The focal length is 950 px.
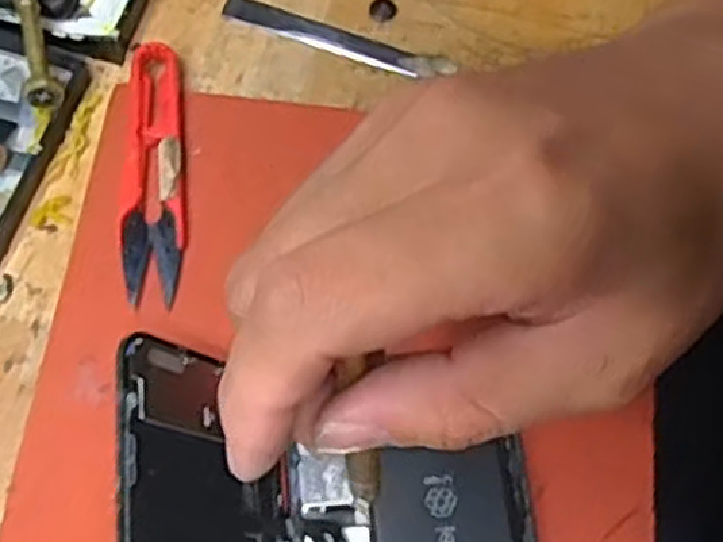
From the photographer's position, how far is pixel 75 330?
0.318 m

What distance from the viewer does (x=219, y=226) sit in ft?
1.105

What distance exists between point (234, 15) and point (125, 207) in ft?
0.317

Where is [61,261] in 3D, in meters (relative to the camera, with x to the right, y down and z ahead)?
(-0.109, -0.003, 0.336)

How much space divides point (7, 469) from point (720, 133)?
238 millimetres

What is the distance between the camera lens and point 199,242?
0.334 metres

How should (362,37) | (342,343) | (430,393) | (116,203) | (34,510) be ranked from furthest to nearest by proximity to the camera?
(362,37)
(116,203)
(34,510)
(430,393)
(342,343)

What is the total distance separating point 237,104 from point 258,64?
0.075 feet

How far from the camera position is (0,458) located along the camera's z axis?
0.307m

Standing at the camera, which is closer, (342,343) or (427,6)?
(342,343)

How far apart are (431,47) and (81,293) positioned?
0.541ft

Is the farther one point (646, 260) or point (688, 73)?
point (688, 73)

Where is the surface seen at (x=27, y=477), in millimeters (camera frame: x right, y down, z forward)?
(-110, 68, 304)

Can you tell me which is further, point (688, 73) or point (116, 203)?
point (116, 203)

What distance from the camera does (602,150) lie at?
0.592ft

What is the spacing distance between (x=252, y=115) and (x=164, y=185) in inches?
1.80

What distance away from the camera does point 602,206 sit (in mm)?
172

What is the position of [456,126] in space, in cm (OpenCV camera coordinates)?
(1.8, -2.7, 18.2)

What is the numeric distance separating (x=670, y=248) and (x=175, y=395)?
0.144m

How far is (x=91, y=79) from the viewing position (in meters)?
0.364

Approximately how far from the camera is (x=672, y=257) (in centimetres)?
18.9

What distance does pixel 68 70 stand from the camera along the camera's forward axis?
14.21 inches

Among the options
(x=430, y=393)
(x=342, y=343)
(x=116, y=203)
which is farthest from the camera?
(x=116, y=203)
